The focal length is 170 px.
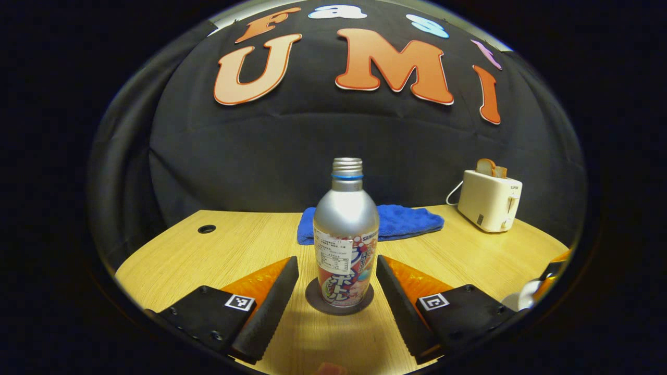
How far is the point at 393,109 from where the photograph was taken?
0.363 metres

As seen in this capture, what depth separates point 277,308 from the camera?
0.264 ft

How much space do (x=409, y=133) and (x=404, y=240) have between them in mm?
312

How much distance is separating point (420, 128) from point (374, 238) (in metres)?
0.408

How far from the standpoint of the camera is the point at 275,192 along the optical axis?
44.0 centimetres

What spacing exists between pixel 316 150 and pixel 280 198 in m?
0.179

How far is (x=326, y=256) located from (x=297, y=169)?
0.326m

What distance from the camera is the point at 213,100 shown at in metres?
0.331

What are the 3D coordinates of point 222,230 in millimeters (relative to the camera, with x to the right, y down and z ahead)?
(-274, 113, 336)

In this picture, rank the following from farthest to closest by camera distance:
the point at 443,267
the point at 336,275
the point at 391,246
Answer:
the point at 391,246, the point at 443,267, the point at 336,275

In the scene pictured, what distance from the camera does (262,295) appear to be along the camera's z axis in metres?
0.080

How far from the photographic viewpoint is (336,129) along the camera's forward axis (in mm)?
382

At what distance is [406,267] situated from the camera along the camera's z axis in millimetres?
116

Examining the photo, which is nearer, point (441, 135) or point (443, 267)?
point (443, 267)

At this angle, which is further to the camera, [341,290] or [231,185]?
[231,185]

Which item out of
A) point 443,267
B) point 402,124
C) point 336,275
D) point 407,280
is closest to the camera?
point 407,280

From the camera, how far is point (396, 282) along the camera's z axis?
9.8 cm

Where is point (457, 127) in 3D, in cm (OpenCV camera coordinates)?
(39.5, -22.8, 38.5)

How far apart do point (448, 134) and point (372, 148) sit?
26.7cm

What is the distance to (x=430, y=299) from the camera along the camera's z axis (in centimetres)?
6.4

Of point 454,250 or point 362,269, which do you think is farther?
point 454,250

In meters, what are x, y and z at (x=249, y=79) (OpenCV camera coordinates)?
(-0.236, -0.356, 0.324)

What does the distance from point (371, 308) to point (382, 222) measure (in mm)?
222
